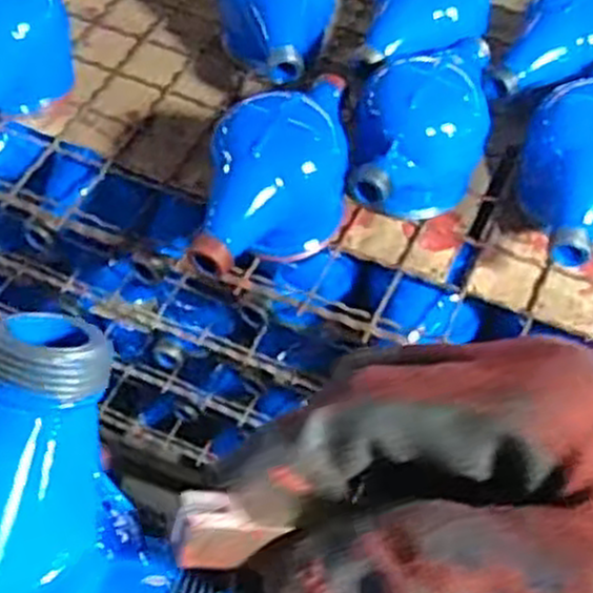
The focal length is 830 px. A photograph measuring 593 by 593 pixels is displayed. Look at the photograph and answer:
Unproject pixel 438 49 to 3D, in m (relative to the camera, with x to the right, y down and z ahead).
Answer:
(0.099, -0.171, 0.584)

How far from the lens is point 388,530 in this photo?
17.3cm

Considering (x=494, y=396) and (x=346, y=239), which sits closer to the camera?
(x=494, y=396)

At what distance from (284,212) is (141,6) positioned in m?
0.297

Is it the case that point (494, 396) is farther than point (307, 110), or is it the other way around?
point (307, 110)

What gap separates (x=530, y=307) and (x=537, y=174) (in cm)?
8.5

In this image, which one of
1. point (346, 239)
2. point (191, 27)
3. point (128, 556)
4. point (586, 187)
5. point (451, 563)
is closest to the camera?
point (451, 563)

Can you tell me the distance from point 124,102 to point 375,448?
1.593ft

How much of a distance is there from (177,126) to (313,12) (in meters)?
0.127

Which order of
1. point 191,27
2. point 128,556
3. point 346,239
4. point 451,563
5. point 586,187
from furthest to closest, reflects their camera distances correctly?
point 191,27
point 346,239
point 586,187
point 128,556
point 451,563

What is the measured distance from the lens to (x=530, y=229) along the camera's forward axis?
566 millimetres

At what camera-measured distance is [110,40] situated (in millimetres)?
657

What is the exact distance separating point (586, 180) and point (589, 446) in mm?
347

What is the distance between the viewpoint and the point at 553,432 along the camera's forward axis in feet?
0.583

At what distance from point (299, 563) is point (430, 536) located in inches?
1.11

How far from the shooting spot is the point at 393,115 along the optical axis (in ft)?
1.656

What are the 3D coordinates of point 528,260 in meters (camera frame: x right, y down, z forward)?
(0.151, -0.023, 0.541)

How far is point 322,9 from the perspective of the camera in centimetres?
61.1

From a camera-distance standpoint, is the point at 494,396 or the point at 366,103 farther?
the point at 366,103

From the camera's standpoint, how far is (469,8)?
23.26 inches

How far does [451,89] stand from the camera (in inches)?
20.13

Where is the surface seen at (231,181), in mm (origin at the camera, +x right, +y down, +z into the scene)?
(-37, -65, 478)

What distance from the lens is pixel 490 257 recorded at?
54.1 cm
